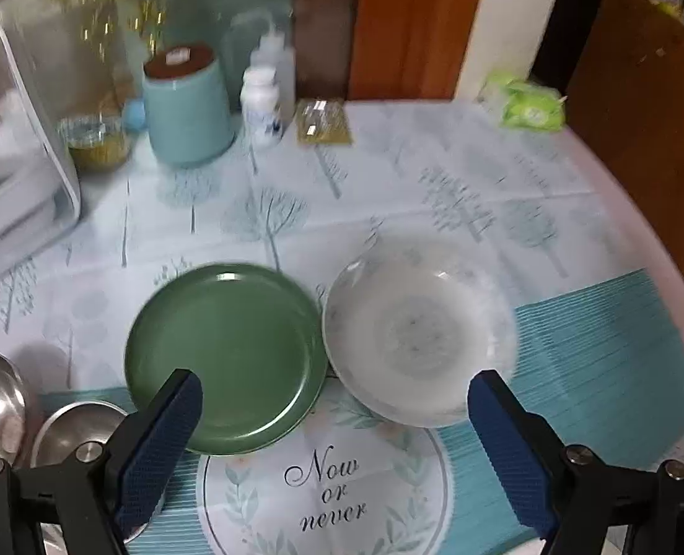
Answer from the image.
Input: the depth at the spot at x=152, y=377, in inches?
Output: Roughly 11.2 inches.
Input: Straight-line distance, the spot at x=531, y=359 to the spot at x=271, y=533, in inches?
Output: Roughly 10.9 inches.
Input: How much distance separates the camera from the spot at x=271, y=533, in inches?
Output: Roughly 9.3 inches.
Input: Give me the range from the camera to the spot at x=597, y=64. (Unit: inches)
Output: Roughly 56.6 inches.
